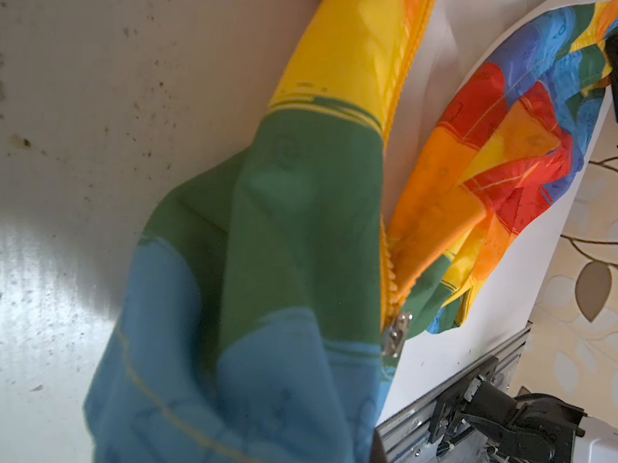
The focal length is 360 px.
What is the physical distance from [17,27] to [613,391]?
0.894m

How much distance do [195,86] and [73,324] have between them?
0.308 feet

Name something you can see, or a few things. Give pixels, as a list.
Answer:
- zipper (417, 39)

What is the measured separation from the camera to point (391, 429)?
1.219 feet

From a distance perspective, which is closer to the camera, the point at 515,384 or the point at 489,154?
the point at 489,154

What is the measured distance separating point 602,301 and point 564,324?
0.082 meters

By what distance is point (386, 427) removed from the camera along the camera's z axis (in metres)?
0.362

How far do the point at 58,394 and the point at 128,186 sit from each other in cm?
7.9

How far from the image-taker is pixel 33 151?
0.121 metres

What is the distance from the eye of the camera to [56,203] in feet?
0.420

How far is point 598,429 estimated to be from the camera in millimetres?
384

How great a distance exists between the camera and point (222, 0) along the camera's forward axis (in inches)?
5.49

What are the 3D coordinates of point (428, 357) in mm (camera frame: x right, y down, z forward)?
(134, 131, 380)

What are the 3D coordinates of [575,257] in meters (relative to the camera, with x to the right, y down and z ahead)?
(0.539, 0.049, 0.660)

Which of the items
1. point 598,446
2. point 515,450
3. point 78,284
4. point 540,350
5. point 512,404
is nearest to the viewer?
point 78,284

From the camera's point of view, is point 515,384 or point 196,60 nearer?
point 196,60

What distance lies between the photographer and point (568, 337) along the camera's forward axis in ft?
2.182

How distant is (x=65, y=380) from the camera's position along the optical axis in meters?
0.147
